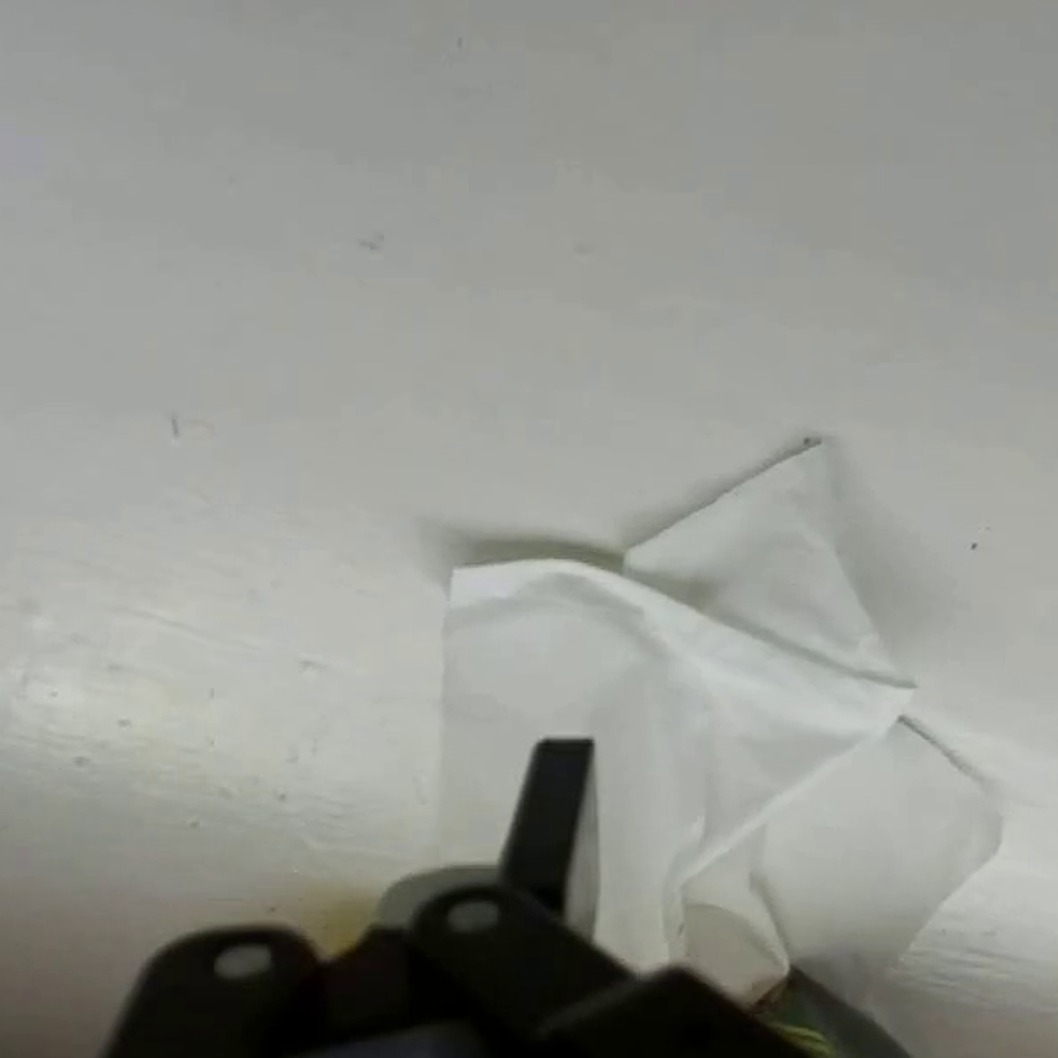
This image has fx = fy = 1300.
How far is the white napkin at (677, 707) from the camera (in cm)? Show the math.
Real size ≈ 12.6 cm
Edge pixels: (624, 555), (773, 983)
Size in the image = √((773 - 624)² + (983 - 555)²) = 453 px
Distance from the camera = focal length × real size / size in the image = 1300 × 12.6 / 453 = 36.2 cm
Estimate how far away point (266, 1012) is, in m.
0.102
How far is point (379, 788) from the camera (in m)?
0.344
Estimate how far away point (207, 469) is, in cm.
32.1
